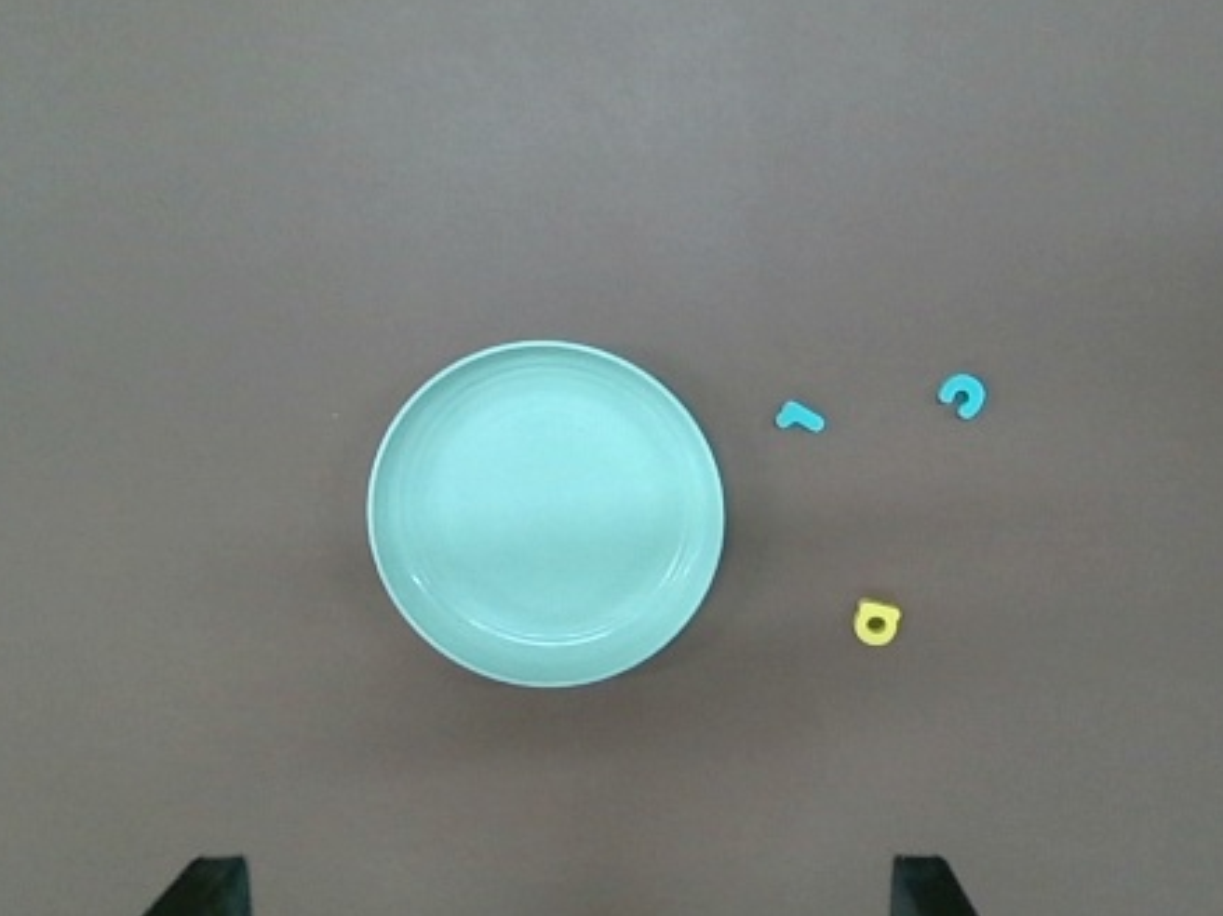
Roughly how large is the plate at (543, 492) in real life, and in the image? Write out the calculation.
True span ≈ 19.7 cm
Opposite edges: (369, 513), (721, 513)
Apparent span = 721 − 369 = 352 px
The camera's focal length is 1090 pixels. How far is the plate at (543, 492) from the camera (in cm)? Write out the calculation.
Distance from the camera = focal length × true span ÷ apparent span = 1090 × 19.7 ÷ 352 = 61.0 cm
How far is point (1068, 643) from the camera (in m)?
0.645
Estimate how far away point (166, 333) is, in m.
0.607
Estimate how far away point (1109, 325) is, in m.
0.609
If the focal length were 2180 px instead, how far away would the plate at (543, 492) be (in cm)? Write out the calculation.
Distance from the camera = focal length × true span ÷ apparent span = 2180 × 19.7 ÷ 352 = 122.0 cm
